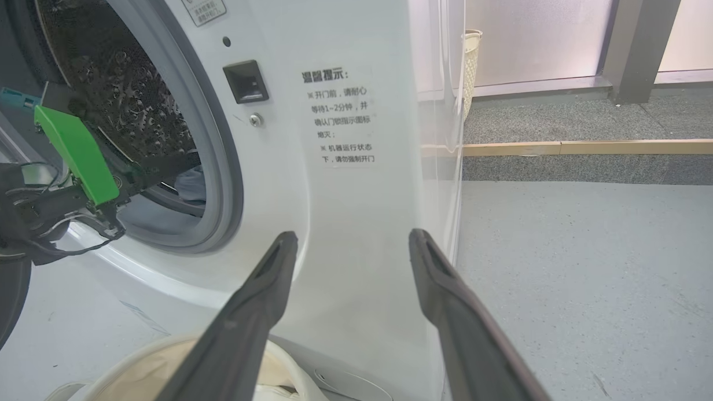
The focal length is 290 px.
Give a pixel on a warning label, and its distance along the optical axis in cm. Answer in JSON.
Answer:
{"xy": [337, 118], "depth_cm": 14.0}

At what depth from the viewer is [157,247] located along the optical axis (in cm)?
35.4

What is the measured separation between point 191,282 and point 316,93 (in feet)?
1.166

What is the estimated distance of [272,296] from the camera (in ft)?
0.262

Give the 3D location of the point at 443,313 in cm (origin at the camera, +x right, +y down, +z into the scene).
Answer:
(2.3, 3.0, 7.7)

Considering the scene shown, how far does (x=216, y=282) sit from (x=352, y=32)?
0.341 meters

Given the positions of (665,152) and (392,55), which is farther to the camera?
(665,152)

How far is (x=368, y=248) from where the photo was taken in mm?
191

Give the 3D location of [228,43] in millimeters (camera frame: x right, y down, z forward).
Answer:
(-71, -87, 154)

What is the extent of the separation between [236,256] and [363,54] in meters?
0.252

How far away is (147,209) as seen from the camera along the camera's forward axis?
0.375 meters

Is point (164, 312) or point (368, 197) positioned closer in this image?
point (368, 197)

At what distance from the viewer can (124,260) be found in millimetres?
405

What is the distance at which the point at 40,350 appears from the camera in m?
0.677

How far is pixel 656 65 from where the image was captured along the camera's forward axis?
751 millimetres

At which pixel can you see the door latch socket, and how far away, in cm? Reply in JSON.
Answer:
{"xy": [245, 81], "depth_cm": 16.4}

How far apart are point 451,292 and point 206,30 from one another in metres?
0.179

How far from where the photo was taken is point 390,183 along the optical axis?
0.505 ft

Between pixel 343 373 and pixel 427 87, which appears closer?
pixel 427 87
